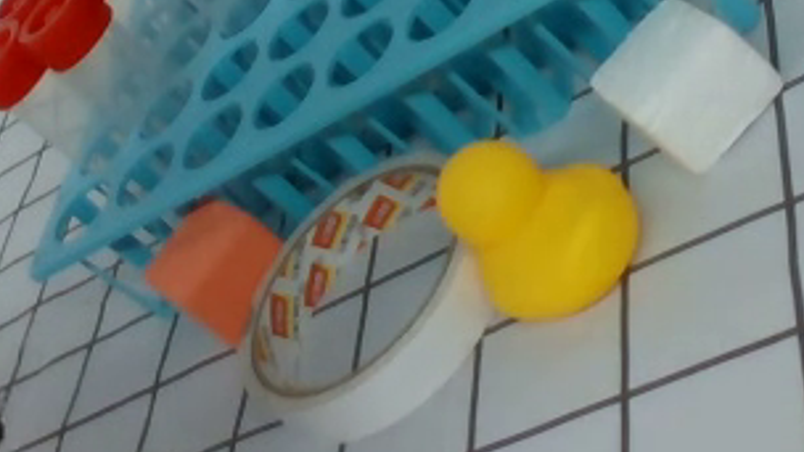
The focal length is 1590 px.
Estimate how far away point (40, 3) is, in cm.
51.5
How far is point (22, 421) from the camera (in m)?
0.551
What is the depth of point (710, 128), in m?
0.394
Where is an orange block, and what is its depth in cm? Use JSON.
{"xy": [212, 270], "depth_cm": 47.0}
